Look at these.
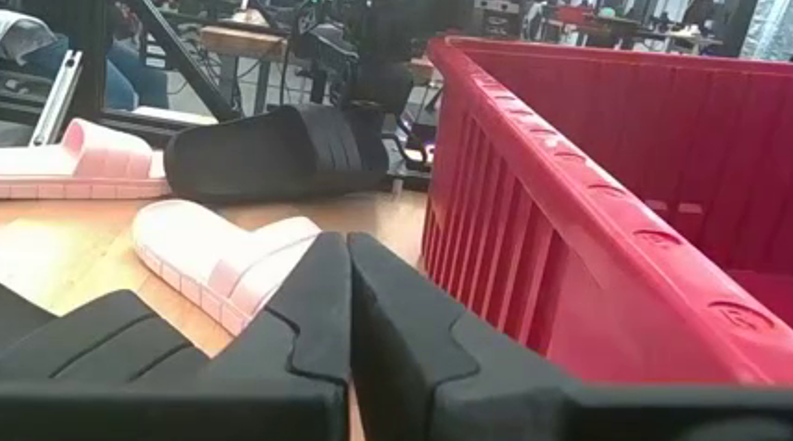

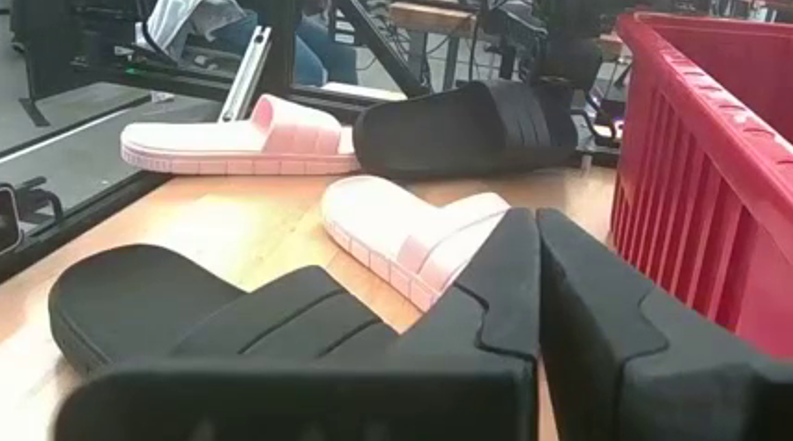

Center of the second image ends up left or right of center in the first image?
left

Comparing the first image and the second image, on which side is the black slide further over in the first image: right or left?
left

